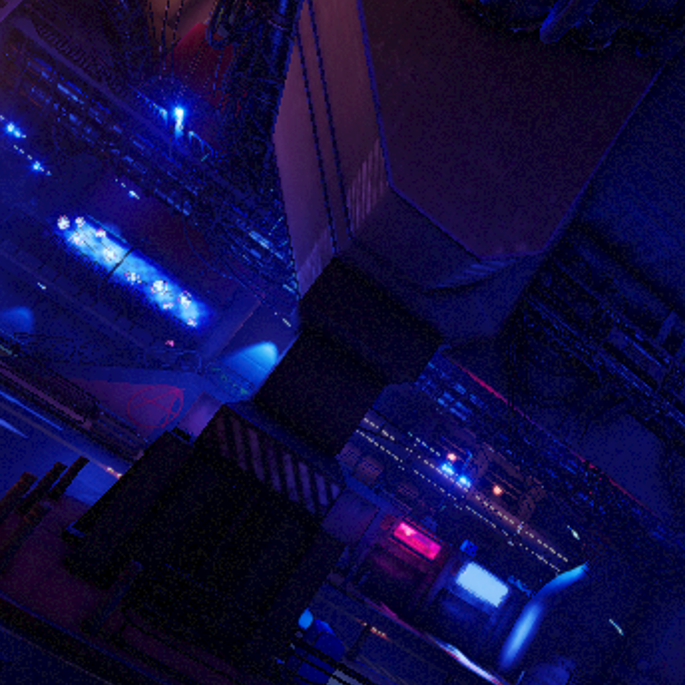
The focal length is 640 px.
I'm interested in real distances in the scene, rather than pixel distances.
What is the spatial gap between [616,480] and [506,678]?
22.9m

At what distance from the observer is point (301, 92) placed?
14439 mm

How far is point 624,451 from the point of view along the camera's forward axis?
732 inches

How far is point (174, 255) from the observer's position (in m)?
50.0

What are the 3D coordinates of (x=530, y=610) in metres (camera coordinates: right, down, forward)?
(11.47, 16.20, 36.55)

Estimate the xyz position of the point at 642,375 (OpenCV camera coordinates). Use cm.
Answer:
(766, 83, 1516)

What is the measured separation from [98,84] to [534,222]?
85.6 ft

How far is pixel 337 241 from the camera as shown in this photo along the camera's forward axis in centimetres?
1326

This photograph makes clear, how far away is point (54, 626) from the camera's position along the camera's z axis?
903 centimetres

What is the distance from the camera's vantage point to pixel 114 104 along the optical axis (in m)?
30.5

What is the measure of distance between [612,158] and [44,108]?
27313 millimetres

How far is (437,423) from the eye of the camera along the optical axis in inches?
1752

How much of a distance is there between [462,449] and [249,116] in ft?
80.1

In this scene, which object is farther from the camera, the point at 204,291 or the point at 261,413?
the point at 204,291

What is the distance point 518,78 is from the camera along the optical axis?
9.78m

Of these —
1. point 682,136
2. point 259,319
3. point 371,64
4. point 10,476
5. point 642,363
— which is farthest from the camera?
point 259,319

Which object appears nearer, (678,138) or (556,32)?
(556,32)

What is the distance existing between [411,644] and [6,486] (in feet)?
63.3

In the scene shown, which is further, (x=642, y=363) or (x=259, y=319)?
(x=259, y=319)

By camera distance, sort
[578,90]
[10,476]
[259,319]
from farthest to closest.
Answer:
[259,319] → [10,476] → [578,90]

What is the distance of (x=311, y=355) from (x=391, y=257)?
3.18 metres

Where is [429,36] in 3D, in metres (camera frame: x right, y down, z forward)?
(1.36, -4.53, 9.56)

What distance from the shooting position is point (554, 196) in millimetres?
9702
